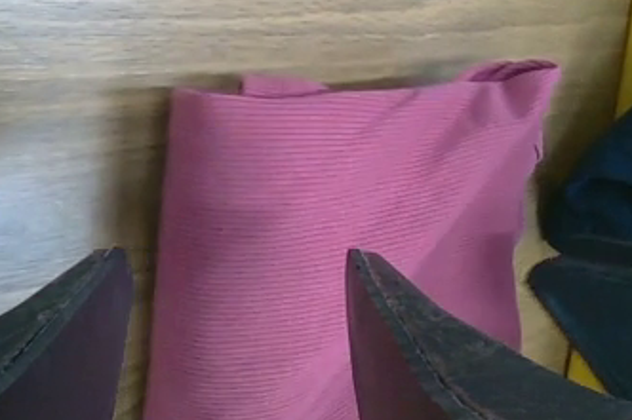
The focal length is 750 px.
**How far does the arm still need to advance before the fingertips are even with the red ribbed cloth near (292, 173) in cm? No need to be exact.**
The red ribbed cloth lies ahead of the gripper tips, along the gripper axis, by 4 centimeters.

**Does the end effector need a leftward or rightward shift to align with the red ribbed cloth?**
Compared with the jaws, the red ribbed cloth is off to the right.

